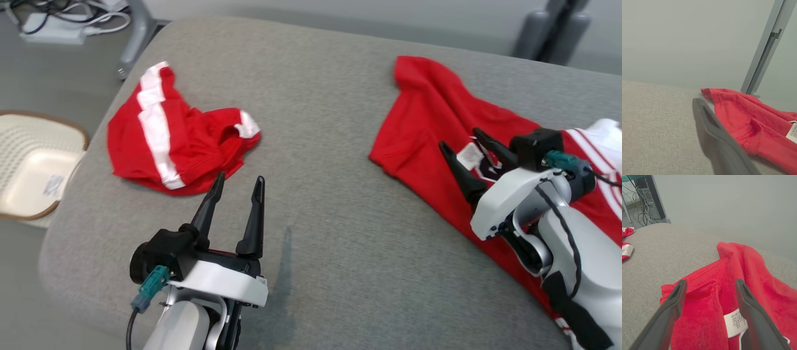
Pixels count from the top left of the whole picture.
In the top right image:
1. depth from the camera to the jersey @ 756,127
I'd estimate 33.3 cm.
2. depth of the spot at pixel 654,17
I'd estimate 59.4 cm.
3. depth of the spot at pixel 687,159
I'd estimate 24.1 cm.
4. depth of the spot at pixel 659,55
I'd estimate 65.9 cm.
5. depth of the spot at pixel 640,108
I'd estimate 31.1 cm.
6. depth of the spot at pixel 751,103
I'd estimate 37.8 cm.
